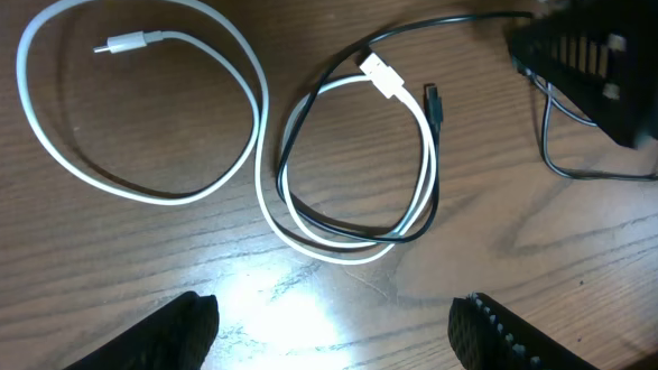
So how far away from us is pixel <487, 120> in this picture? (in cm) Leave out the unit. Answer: 23.9
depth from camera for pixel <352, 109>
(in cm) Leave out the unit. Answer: 21.5
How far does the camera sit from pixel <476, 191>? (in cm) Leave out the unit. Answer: 24.4
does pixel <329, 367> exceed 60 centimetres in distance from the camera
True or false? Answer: False
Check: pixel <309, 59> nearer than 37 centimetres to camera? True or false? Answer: True
